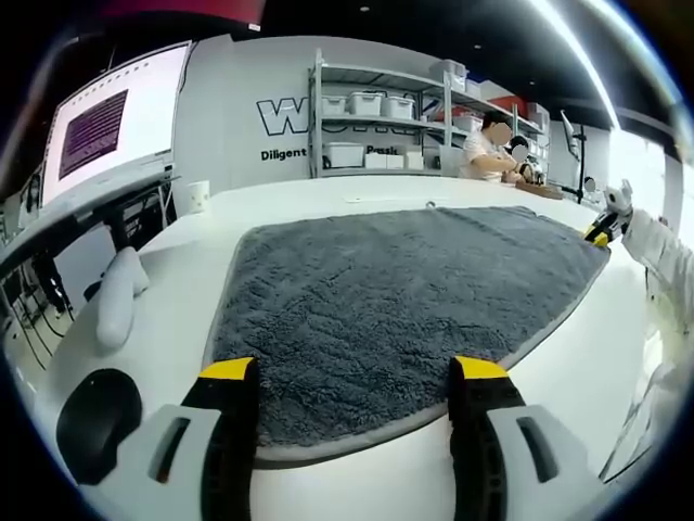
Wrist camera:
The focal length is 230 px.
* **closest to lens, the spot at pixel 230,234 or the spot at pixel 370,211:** spot at pixel 230,234
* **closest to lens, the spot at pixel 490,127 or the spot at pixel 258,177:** spot at pixel 490,127
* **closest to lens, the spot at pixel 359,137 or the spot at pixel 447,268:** spot at pixel 447,268
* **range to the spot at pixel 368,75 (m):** 1.87
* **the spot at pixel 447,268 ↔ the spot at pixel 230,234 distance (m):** 0.32
